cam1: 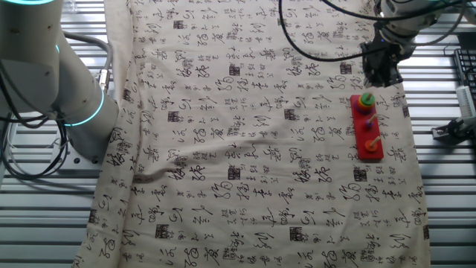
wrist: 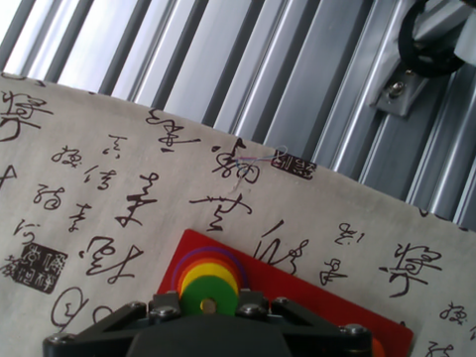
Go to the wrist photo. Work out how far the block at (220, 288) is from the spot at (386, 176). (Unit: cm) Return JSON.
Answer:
{"result_cm": 16.0}
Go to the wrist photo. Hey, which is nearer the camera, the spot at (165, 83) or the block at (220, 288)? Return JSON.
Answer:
{"result": "block at (220, 288)"}
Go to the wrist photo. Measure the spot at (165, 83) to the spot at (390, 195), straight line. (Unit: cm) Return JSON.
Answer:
{"result_cm": 19.0}
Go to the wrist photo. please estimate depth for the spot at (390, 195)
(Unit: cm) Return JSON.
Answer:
{"result_cm": 34.5}
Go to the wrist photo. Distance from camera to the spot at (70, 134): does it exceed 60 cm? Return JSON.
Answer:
{"result": false}
